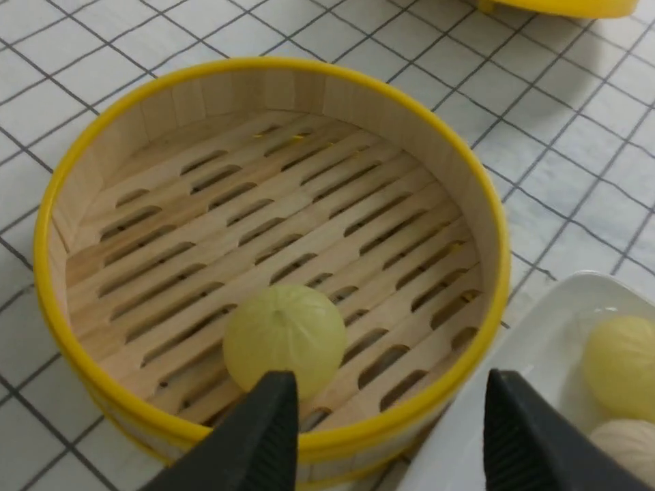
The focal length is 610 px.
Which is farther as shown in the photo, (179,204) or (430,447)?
(179,204)

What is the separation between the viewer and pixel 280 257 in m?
0.320

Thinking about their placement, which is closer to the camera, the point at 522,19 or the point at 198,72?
the point at 198,72

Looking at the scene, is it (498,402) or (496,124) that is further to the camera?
(496,124)

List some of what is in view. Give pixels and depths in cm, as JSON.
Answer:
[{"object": "bun", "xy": [284, 341], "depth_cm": 26.3}]

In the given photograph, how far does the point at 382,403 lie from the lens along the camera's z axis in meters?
0.280

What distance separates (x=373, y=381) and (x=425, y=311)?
50 mm

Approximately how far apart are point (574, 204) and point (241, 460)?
36.8 cm

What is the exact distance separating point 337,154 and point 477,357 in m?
0.155

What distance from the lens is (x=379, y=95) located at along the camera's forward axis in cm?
35.4

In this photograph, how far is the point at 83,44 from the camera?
1.473 feet

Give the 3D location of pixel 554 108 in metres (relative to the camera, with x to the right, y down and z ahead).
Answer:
(0.171, -0.104, 0.457)

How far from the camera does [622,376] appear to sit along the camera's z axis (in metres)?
0.291

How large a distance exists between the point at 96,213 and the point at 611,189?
324 mm

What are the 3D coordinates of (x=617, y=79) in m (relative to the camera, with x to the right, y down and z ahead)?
(0.233, -0.134, 0.485)

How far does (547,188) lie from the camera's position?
40.8 cm

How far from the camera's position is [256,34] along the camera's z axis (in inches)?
18.69

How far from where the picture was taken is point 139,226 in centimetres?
32.4
